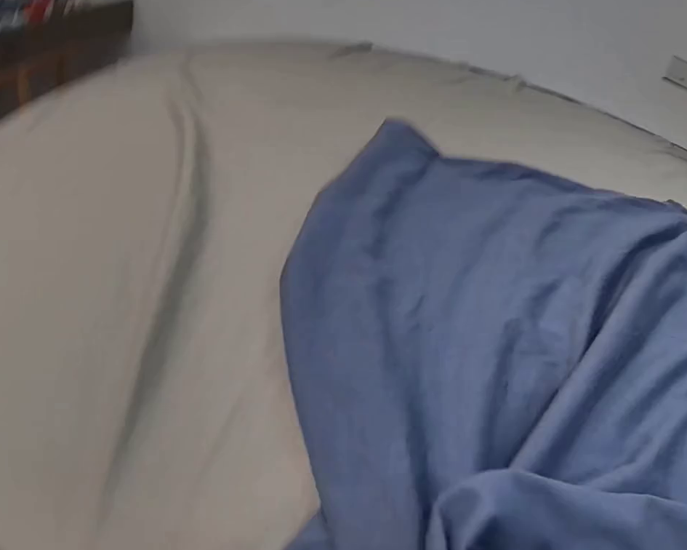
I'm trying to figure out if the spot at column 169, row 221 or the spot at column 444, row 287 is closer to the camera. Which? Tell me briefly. the spot at column 444, row 287
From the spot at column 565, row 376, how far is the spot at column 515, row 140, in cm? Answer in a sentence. It comes to 49.5 centimeters.
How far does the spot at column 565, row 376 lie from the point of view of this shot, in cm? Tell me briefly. Maybe 19.9 centimeters.
